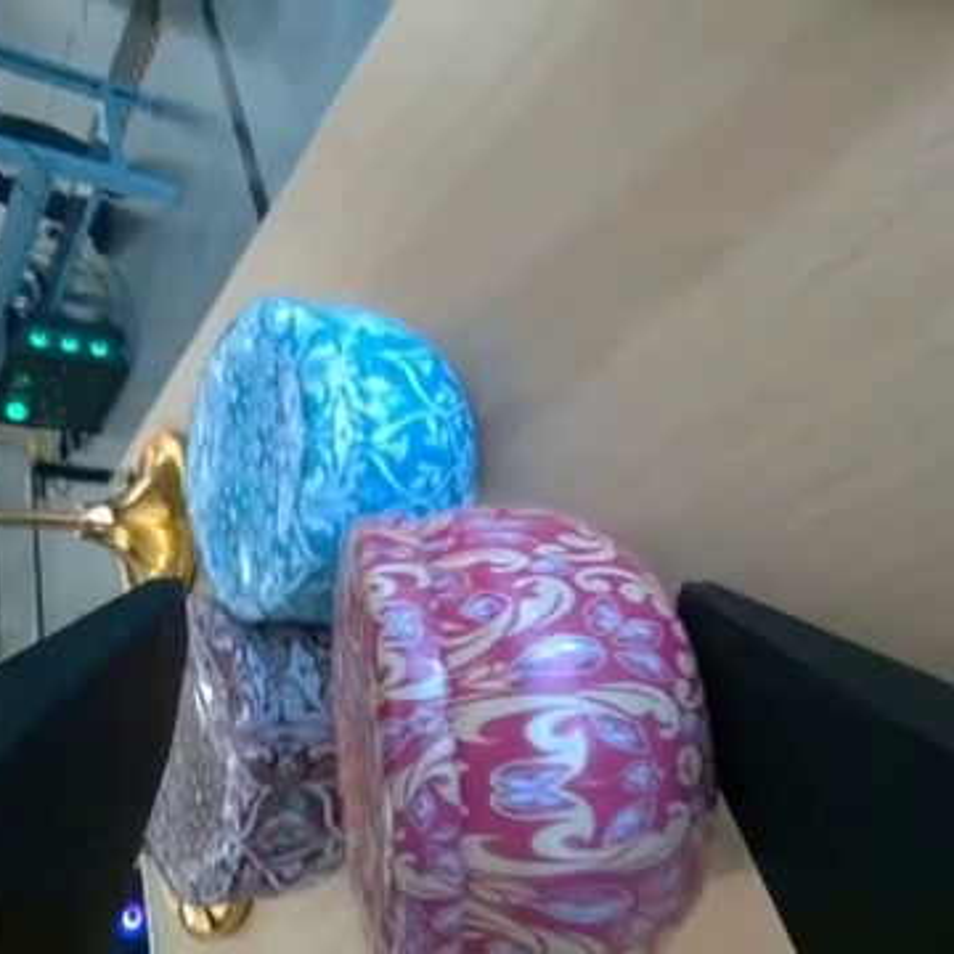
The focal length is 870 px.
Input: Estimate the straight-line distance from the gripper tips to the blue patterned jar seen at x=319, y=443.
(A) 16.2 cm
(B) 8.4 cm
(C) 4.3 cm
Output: C
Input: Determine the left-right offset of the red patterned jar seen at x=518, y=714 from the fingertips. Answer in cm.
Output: Right 0.5 cm
